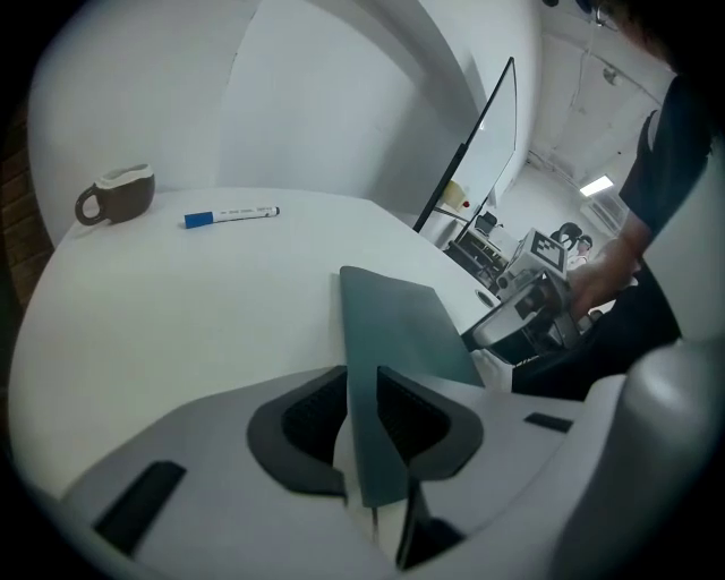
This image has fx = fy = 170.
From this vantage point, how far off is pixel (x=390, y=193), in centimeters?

96.2 cm.

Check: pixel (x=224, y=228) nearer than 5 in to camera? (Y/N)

N.

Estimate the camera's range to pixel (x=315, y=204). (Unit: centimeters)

36.8 cm.

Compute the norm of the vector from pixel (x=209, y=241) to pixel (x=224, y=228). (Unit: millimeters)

38 mm.

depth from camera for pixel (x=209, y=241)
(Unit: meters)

0.163 m.

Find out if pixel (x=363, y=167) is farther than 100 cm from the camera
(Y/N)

N.

